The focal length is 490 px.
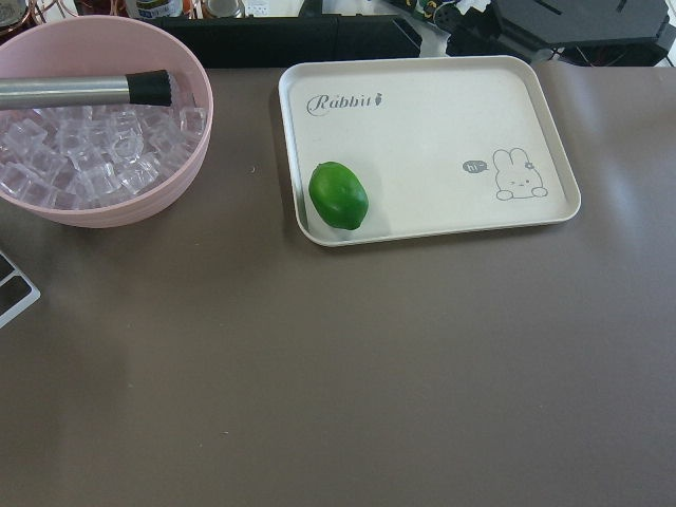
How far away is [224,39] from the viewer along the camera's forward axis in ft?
1.746

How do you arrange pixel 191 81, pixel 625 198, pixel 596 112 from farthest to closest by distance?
pixel 596 112, pixel 625 198, pixel 191 81

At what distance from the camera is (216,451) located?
403 mm

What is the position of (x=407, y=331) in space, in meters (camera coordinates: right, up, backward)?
(0.064, -0.070, -0.460)

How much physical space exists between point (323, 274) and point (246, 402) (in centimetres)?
13.6

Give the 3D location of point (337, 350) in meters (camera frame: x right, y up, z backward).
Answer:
(-0.001, -0.085, -0.445)

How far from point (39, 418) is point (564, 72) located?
2.183ft

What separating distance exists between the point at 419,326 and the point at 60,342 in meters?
0.317

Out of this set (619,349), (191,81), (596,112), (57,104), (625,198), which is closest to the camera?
(57,104)

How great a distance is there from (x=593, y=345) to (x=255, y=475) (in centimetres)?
33.8

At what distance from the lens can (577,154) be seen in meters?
0.561

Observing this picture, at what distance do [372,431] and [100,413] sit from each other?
8.91 inches

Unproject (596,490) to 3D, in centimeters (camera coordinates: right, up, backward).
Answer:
(22.6, -20.5, -42.8)

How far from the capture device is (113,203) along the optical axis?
394mm

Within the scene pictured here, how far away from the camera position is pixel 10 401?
39.8 centimetres

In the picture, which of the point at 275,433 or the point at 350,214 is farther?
the point at 350,214

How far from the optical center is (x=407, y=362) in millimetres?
449

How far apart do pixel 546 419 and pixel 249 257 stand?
31.1 cm

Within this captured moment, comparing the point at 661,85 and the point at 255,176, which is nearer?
the point at 255,176

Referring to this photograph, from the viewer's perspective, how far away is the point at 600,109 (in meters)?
0.590

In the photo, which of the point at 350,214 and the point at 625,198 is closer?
the point at 350,214

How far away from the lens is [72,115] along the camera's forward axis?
16.71 inches

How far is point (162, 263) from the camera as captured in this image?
1.493 ft
